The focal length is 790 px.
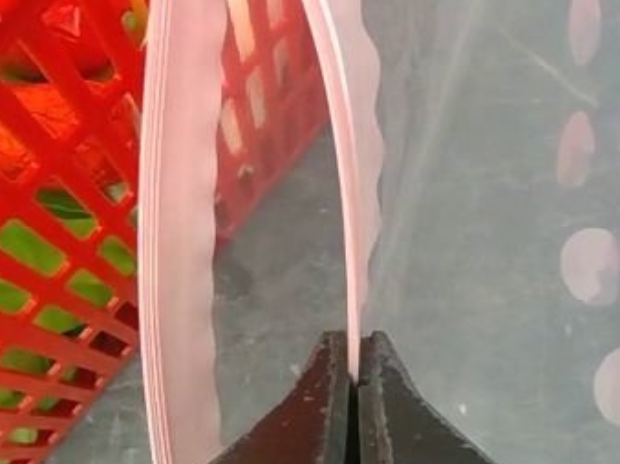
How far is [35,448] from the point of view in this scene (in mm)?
313

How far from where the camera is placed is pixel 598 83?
0.359 metres

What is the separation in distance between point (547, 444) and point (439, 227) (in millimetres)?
102

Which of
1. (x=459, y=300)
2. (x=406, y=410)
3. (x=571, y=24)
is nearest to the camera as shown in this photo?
(x=406, y=410)

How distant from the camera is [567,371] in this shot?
0.325 metres

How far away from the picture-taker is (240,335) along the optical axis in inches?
13.83

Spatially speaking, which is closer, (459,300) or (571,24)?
(459,300)

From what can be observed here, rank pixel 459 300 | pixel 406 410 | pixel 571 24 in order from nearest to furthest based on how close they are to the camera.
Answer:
pixel 406 410 → pixel 459 300 → pixel 571 24

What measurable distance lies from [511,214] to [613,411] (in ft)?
0.311

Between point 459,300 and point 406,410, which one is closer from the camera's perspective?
point 406,410

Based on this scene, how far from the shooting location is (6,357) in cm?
24.9

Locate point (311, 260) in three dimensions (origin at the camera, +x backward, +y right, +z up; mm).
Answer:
(-360, 2, -13)

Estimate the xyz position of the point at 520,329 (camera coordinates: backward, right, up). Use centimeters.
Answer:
(-33.2, 9.0, -4.2)

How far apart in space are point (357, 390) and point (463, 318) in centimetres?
22.9

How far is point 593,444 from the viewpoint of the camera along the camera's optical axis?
31.5 centimetres

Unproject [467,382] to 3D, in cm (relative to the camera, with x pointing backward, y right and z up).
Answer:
(-32.6, 6.6, -6.3)

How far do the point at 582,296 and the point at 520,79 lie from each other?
0.336 feet

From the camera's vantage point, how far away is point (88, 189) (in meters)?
0.216

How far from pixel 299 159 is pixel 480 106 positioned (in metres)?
0.086

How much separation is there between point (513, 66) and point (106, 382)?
0.227 meters

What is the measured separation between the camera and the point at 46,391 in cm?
28.4

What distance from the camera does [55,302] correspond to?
24.8cm
